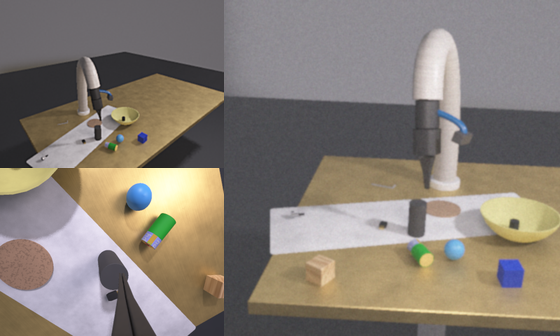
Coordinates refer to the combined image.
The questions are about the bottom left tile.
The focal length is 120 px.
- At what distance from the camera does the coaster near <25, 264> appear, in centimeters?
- 21.4 cm
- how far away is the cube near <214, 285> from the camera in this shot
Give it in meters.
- 0.270 m
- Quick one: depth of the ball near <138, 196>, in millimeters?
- 180 mm
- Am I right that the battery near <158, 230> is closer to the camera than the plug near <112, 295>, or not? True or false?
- True
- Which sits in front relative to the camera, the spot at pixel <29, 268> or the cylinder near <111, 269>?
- The cylinder near <111, 269>
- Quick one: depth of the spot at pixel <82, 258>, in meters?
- 0.232 m
